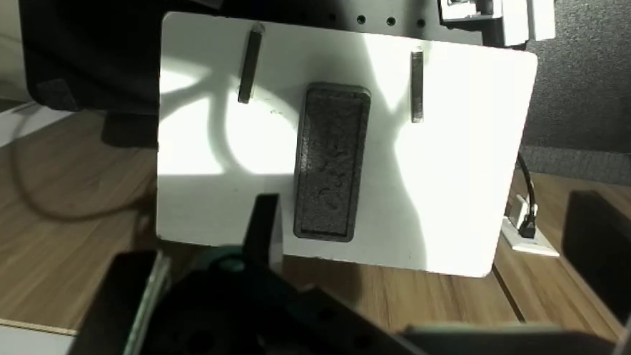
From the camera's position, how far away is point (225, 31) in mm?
428

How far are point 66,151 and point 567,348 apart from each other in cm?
115.4

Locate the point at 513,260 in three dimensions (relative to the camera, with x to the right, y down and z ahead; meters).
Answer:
(0.342, 0.143, 0.899)

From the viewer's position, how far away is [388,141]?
1.430ft

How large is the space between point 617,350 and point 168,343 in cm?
8.3

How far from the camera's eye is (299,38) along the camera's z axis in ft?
1.388

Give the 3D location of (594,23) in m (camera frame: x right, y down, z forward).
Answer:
(0.249, -0.137, 0.456)

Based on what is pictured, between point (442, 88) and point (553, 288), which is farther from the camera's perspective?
point (553, 288)

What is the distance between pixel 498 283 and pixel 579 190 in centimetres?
67.1

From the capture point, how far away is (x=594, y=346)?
92mm

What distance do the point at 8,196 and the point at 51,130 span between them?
0.373 meters

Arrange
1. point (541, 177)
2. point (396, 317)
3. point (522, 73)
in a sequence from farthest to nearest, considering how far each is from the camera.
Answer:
point (541, 177) → point (396, 317) → point (522, 73)

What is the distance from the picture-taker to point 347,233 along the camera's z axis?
0.444m

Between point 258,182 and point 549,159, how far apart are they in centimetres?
116.9

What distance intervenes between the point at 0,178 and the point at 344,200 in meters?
0.757

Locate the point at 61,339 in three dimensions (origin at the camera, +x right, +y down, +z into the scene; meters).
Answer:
(-0.268, 0.171, 0.570)

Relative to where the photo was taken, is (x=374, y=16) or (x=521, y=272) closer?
(x=374, y=16)

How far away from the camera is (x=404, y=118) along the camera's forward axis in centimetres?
42.9

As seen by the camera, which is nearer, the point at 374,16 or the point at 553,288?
the point at 374,16

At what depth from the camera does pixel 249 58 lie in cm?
43.2

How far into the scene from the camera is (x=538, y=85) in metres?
0.474

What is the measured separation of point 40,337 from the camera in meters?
0.571

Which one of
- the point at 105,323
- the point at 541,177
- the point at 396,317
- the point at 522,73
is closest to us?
the point at 105,323
